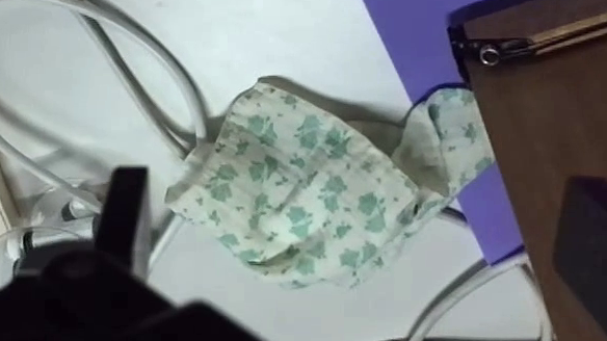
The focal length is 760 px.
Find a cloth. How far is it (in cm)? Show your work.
Location: (310, 199)
Edges: (180, 181), (460, 190)
Apparent size = √((460 − 180)² + (190 − 181)²) = 280 px
Real size ≈ 19.7 cm
Distance from the camera = focal length × real size / apparent size = 760 × 19.7 / 280 = 53.5 cm
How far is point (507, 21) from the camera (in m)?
0.472
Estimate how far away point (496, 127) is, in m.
0.447
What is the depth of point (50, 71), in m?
0.572
